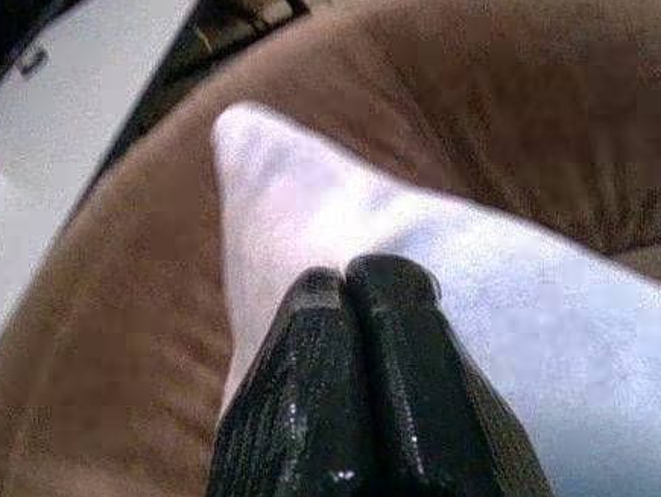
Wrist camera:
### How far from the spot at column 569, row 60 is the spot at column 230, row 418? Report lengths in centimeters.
52.5 centimetres

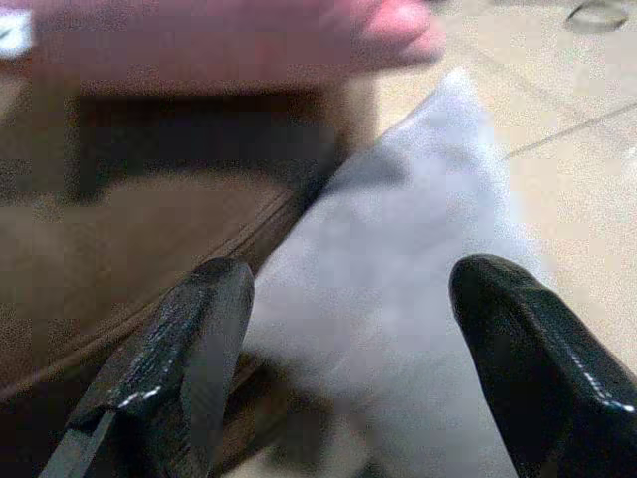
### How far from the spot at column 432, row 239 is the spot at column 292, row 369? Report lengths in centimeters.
12.0 centimetres

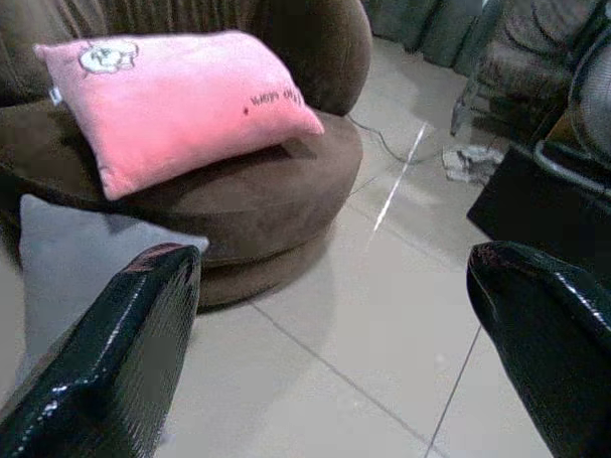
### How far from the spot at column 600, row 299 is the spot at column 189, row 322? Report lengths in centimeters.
8.5 centimetres

